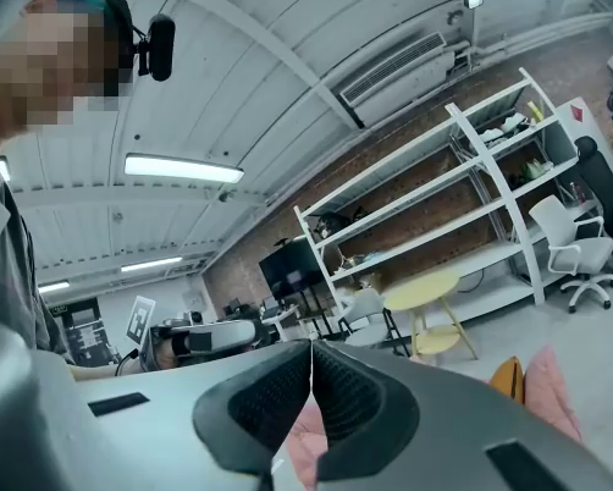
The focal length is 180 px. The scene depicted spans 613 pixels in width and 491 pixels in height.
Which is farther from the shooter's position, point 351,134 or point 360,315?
point 351,134

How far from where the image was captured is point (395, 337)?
182.8 cm

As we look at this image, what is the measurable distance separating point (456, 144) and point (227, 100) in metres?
2.489

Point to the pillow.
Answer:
(508, 378)

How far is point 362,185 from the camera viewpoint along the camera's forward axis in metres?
2.020

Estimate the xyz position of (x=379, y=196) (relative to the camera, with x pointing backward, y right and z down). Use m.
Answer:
(-2.287, 0.946, -0.654)

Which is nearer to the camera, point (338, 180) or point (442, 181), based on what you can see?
point (442, 181)

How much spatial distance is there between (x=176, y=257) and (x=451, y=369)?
14.469 ft

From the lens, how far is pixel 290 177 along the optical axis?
124.30 inches

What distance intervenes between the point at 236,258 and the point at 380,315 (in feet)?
10.787

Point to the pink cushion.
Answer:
[553, 390]

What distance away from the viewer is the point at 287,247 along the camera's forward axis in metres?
2.676

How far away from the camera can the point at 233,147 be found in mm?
2009

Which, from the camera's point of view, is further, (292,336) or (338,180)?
(292,336)

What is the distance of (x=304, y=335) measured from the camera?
320.8cm

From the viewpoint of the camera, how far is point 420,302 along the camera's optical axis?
100.4 centimetres

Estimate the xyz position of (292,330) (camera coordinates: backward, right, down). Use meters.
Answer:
(-3.407, -0.283, 1.658)

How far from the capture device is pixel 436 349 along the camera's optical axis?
3.402 feet

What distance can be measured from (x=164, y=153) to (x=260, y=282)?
2.865 meters
